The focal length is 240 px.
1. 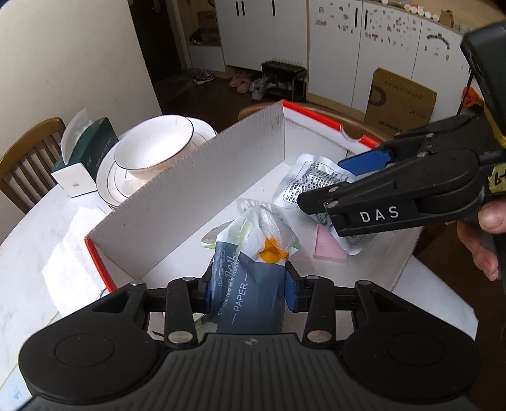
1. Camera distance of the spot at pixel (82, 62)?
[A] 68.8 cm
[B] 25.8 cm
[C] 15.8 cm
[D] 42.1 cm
[A] 68.8 cm
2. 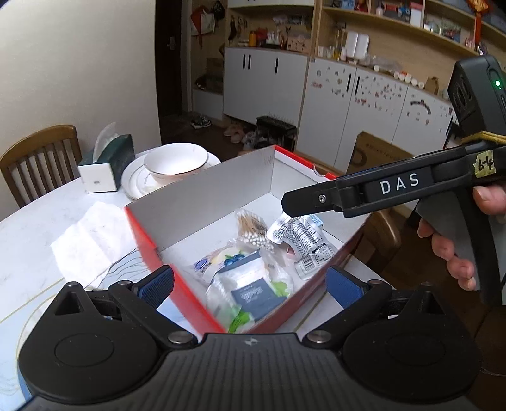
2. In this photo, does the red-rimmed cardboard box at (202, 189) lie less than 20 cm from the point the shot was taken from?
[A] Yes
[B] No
[B] No
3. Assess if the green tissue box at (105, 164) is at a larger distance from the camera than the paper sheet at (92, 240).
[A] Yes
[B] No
[A] Yes
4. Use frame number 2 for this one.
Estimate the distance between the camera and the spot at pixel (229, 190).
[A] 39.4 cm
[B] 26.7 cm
[A] 39.4 cm
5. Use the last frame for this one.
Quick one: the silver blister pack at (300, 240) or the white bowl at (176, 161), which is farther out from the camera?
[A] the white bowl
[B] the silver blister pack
[A] the white bowl
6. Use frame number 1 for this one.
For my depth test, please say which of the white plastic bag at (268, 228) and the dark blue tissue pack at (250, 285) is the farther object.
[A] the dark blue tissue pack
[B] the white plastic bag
[B] the white plastic bag
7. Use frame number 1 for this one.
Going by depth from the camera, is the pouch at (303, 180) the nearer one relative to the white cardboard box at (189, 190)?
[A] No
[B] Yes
[B] Yes
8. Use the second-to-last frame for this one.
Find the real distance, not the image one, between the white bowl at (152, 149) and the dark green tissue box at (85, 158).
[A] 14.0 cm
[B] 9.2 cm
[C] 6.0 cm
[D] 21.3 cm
[A] 14.0 cm
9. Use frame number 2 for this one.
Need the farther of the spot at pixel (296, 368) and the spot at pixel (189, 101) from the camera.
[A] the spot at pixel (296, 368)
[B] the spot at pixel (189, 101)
[B] the spot at pixel (189, 101)
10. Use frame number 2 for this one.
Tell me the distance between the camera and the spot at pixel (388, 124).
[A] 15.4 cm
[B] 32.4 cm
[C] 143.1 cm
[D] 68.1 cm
[C] 143.1 cm
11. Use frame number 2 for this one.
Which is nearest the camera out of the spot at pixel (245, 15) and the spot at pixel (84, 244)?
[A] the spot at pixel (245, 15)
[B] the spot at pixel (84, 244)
[B] the spot at pixel (84, 244)
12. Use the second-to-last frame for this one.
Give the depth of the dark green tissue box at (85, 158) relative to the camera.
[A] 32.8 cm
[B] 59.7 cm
[A] 32.8 cm
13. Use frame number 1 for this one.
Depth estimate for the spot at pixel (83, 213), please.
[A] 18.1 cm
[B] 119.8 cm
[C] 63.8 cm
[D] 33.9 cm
[D] 33.9 cm
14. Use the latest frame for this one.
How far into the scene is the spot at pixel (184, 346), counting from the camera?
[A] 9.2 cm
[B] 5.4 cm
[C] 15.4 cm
[B] 5.4 cm
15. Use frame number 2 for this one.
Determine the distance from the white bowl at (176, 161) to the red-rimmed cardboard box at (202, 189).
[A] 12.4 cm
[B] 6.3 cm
[A] 12.4 cm
